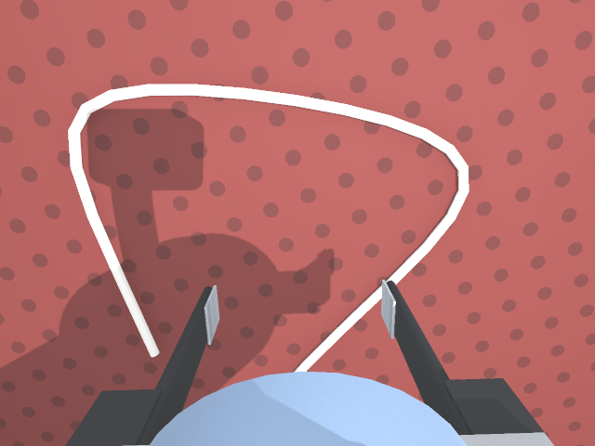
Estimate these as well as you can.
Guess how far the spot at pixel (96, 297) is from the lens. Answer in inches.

8.7 inches

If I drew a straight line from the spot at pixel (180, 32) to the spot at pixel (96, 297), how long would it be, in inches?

5.9 inches

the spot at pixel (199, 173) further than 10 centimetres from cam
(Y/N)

Y

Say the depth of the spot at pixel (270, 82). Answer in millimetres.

187 millimetres

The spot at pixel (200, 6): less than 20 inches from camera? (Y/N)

Y

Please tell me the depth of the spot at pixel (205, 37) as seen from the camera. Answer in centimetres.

18.0 centimetres

